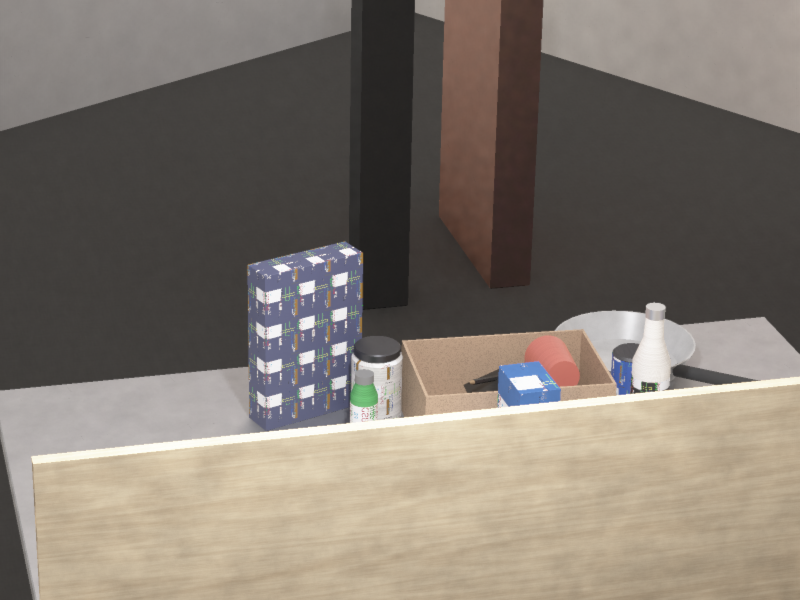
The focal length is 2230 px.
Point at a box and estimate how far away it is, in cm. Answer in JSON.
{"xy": [303, 333], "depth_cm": 349.7}
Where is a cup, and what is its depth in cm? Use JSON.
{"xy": [554, 359], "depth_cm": 347.6}
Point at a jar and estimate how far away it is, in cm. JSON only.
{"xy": [384, 371], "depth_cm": 350.3}
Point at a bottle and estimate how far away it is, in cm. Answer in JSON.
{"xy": [363, 398], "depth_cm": 345.0}
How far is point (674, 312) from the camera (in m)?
5.71
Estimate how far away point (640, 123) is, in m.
6.99
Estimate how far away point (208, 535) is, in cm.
283.2
